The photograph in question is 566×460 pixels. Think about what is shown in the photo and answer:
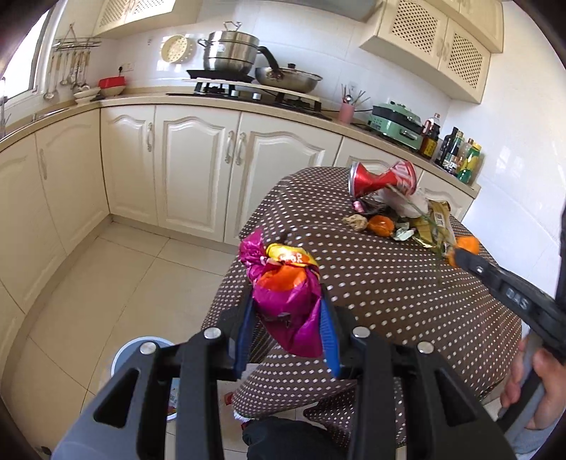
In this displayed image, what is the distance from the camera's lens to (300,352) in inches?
4.28

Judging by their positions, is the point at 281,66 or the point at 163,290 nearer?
the point at 163,290

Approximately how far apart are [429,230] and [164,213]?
3.805 ft

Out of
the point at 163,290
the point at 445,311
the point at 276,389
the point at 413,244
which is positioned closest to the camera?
the point at 445,311

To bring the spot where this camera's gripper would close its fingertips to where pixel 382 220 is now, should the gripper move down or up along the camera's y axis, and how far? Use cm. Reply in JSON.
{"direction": "up", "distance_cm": 5.8}

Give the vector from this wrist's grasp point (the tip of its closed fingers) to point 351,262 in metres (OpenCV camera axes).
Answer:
(0.071, -0.008, 0.094)

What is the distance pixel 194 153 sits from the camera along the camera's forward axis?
84.8 cm

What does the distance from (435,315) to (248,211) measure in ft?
2.994

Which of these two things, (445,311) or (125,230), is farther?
(125,230)

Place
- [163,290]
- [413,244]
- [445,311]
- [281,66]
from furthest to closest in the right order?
[281,66] → [163,290] → [413,244] → [445,311]

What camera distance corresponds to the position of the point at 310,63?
3.290 ft

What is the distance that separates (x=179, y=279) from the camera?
96.4 cm

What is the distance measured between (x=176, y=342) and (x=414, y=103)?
1.866m

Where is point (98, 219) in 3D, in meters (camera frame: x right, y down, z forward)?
(-1.120, -0.103, 0.946)

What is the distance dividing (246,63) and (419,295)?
1.189 metres

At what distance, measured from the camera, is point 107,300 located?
724mm

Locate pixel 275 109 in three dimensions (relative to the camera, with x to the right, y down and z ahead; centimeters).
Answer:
(-3.5, -47.9, 72.3)

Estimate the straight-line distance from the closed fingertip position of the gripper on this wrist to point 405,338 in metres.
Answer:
0.121

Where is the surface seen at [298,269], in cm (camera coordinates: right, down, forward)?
(0.7, 1.7, 11.3)

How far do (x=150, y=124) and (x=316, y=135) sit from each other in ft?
2.440

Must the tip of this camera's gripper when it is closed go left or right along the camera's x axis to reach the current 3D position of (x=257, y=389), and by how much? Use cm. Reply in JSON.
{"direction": "left", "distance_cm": 4.2}

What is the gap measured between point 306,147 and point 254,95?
32.8cm

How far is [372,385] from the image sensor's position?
0.049m

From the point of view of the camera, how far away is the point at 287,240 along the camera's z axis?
252mm

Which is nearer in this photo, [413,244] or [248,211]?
[413,244]

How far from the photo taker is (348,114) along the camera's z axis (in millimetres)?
1054

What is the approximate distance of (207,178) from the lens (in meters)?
0.919
